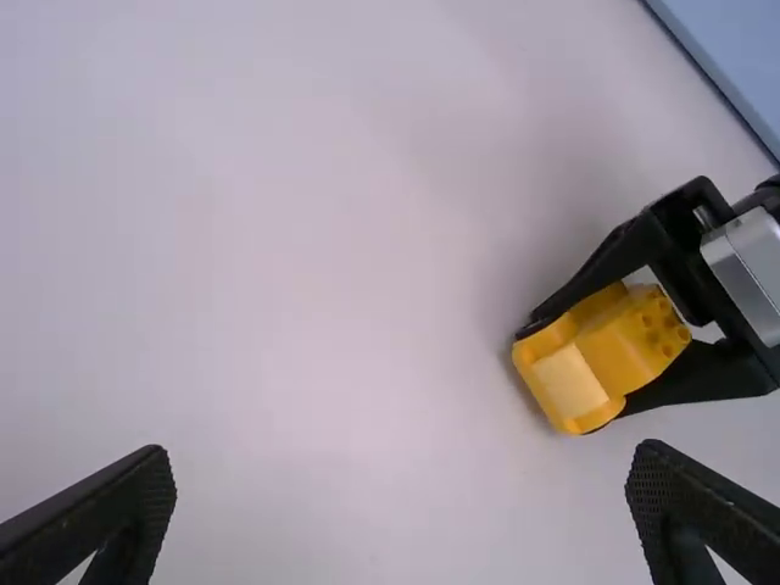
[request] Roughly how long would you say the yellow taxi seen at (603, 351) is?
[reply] ~78 millimetres
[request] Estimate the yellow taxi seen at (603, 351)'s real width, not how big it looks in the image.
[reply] ~50 millimetres
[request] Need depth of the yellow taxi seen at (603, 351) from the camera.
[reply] ~221 millimetres
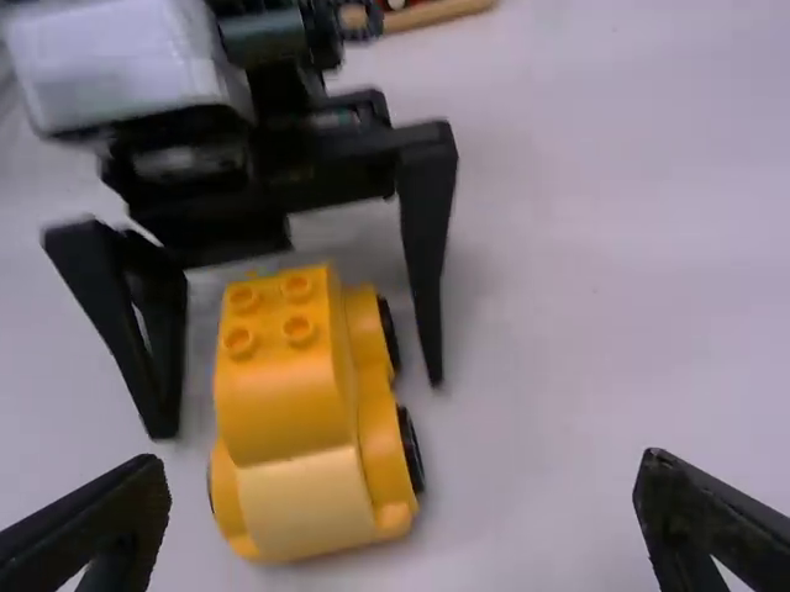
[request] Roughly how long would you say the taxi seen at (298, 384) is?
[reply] ~81 millimetres
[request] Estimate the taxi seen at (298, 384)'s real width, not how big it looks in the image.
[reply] ~51 millimetres
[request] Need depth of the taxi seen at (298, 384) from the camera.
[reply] ~124 millimetres
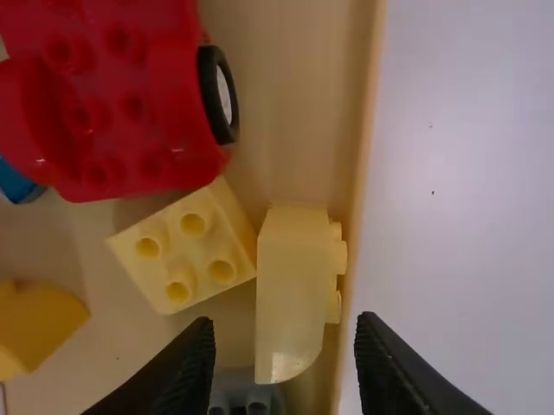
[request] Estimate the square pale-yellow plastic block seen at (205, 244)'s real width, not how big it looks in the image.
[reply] ~42 millimetres
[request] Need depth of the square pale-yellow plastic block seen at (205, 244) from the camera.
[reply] ~104 millimetres
